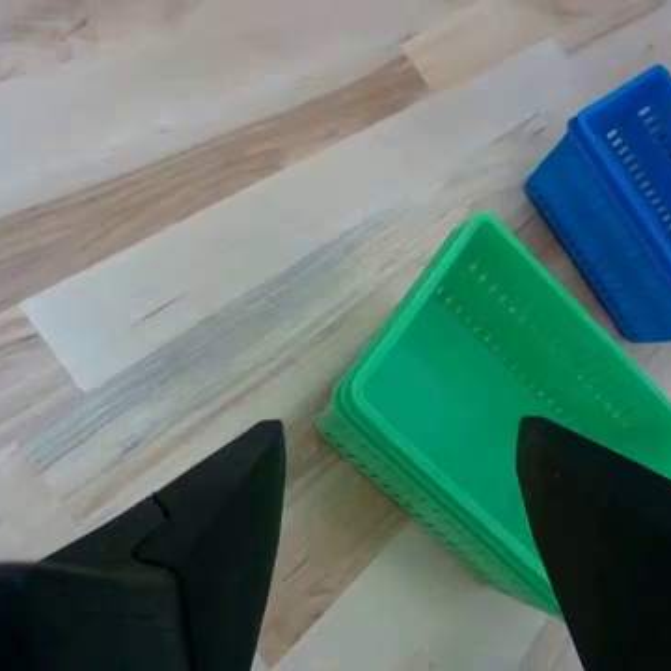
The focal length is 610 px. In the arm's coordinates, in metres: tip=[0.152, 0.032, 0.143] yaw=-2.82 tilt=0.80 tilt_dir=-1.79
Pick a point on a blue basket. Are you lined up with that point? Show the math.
Blue basket: at (668, 176)
Going straight down, the gripper lands at: (188, 497)
Gap right in the image ≈ 0.298 m
Gap up in the image ≈ 0.219 m
Image right, in the arm's axes = (cos(yaw), sin(yaw)) = (cos(-2.82), sin(-2.82)) = (-0.949, -0.316)
Image up, in the arm's axes = (-sin(yaw), cos(yaw)) = (0.316, -0.949)
Move = gap right × image right + gap up × image up = 0.298 × (-0.949, -0.316) + 0.219 × (0.316, -0.949) = (-0.214, -0.302) m
Goal = tip + move = (0.152, 0.032) + (-0.214, -0.302) = (-0.062, -0.270) m
Length of the move = √((-0.214)² + (-0.302)²) = 0.370 m
Lined up (within 0.02 m)? 0.370 ≥ 0.02, so no
